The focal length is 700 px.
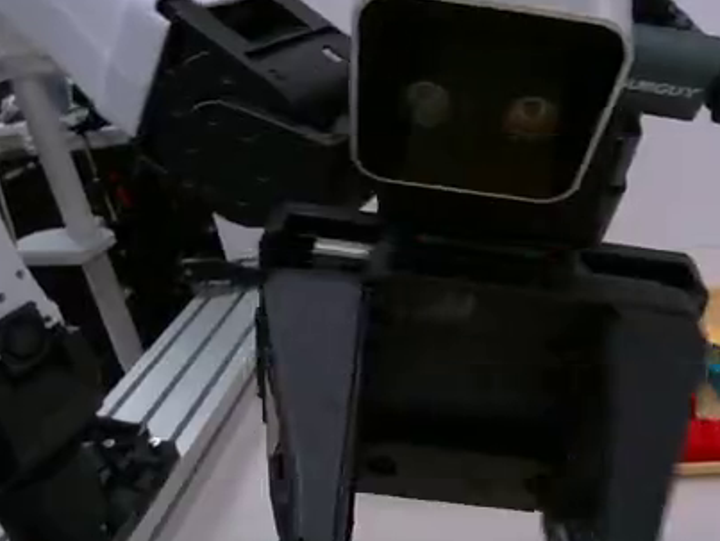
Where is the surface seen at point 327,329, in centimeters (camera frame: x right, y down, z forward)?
(-0.6, 1.1, 13.5)

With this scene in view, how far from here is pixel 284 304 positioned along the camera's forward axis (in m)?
0.139

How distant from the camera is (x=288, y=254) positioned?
162mm

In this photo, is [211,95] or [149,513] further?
[149,513]

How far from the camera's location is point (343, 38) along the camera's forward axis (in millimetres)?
280

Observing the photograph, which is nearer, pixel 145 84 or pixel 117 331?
pixel 145 84

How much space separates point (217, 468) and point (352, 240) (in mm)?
481

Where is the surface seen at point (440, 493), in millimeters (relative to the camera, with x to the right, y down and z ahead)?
(21, 57, 176)

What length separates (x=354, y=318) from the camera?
5.39 inches

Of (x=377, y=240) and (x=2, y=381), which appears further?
(x=2, y=381)

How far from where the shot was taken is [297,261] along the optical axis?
16.2 centimetres

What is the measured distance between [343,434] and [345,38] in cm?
19.9

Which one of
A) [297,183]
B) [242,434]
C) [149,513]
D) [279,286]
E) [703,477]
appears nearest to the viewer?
[279,286]

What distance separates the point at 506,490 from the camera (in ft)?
0.564

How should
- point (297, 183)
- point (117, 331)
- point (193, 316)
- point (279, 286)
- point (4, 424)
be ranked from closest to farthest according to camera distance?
point (279, 286) < point (297, 183) < point (4, 424) < point (193, 316) < point (117, 331)

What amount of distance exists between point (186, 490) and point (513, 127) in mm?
520

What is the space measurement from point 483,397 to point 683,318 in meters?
0.049

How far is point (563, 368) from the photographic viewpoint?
0.504 feet

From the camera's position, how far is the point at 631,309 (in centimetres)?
14.1

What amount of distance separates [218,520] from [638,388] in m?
0.471

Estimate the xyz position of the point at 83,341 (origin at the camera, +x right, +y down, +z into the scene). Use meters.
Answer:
(-0.170, 0.045, 0.451)

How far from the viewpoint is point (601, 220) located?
0.512 ft

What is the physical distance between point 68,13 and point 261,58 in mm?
70
